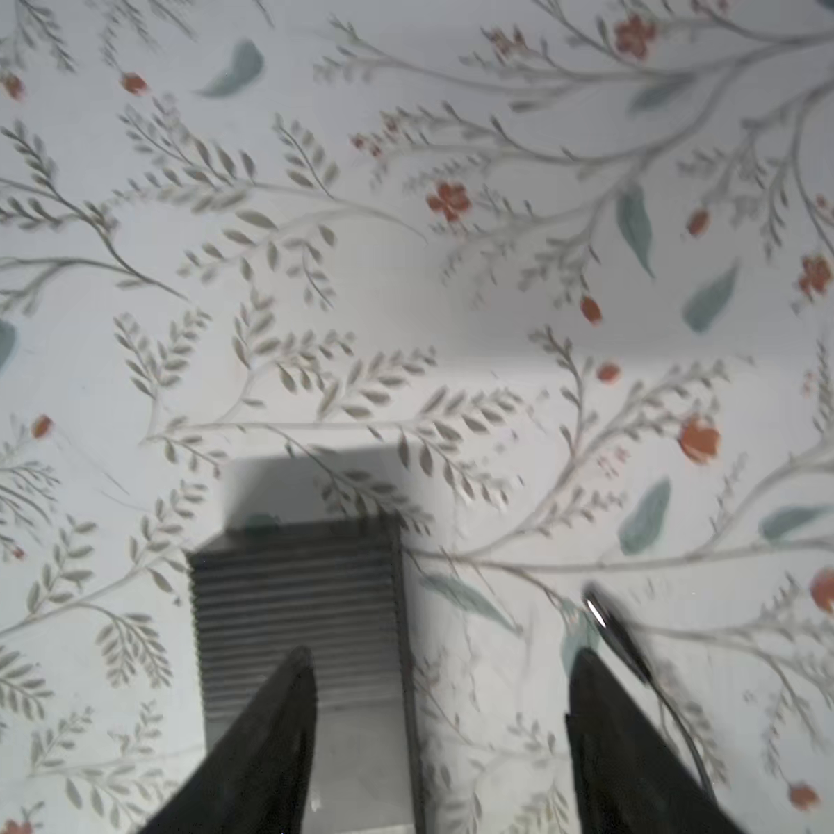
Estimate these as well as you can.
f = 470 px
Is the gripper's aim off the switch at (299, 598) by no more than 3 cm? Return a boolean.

False

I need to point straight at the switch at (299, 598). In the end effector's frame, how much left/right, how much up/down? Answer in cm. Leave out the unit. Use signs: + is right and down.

(-4.5, 3.1)

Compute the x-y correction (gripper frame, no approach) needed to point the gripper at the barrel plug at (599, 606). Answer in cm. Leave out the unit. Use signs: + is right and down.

(6.1, 5.6)

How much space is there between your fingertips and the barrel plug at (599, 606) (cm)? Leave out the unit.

10.5

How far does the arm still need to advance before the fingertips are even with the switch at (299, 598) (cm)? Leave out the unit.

4.7

